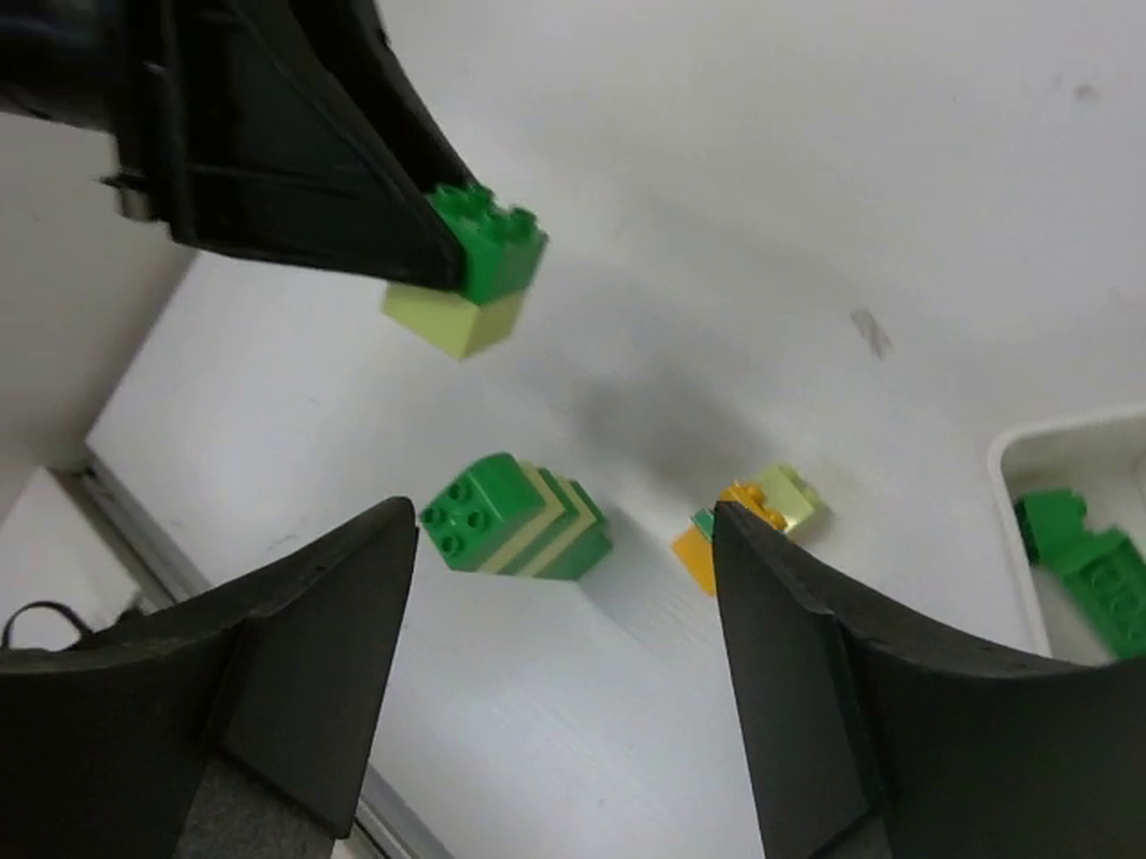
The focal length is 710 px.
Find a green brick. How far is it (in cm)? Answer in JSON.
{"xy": [491, 500], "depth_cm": 30.0}
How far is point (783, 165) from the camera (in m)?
0.43
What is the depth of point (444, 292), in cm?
19.9
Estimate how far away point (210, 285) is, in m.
0.61
